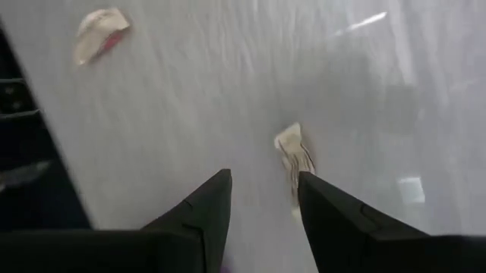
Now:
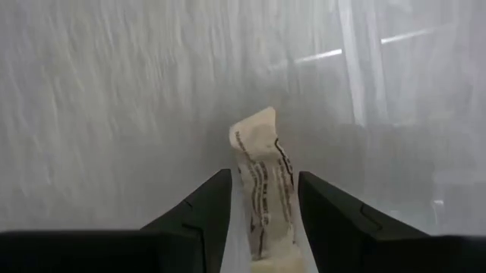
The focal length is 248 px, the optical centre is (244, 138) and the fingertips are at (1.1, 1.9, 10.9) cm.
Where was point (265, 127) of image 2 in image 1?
[294, 135]
